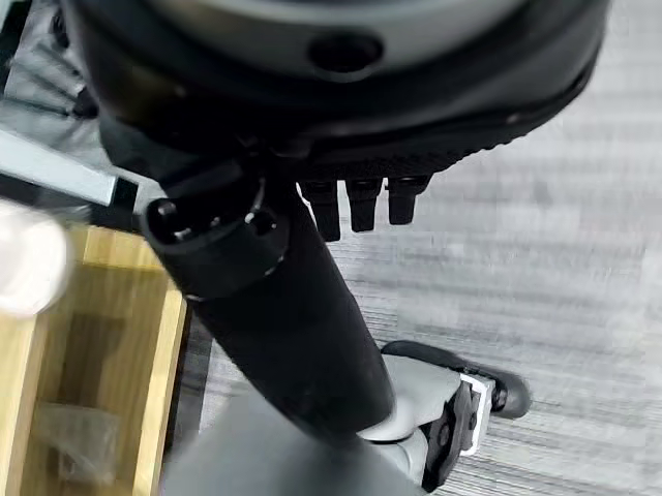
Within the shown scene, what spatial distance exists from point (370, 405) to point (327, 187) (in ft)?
0.228

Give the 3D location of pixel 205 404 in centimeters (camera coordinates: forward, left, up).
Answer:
(54.2, 21.3, -25.2)

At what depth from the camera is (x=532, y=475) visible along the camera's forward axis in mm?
405

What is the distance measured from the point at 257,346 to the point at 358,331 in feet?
0.096

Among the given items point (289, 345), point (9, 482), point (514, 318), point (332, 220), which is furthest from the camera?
point (514, 318)

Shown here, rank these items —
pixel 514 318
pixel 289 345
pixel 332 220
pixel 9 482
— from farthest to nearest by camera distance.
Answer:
pixel 514 318
pixel 9 482
pixel 332 220
pixel 289 345

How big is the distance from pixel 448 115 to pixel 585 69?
2.5 centimetres

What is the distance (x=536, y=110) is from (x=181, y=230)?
0.068 metres

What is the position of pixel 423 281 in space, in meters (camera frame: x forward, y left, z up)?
(0.474, -0.142, -0.036)

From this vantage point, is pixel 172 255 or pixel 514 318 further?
pixel 514 318

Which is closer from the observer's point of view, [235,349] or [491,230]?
[235,349]

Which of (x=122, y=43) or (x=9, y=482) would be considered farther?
(x=9, y=482)

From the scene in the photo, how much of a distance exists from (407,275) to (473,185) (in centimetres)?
16.8

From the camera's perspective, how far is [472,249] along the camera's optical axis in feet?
1.514

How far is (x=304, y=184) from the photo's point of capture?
0.099 m

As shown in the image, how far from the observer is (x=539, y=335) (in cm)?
42.2

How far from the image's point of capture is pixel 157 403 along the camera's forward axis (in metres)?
0.427

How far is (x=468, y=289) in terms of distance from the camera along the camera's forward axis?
0.455 metres

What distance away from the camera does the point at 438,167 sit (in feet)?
0.238

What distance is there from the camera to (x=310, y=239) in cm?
7.3

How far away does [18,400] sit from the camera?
0.847 feet

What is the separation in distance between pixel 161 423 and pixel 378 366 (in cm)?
45.3

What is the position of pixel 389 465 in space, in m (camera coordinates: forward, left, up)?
(0.111, -0.021, -0.074)
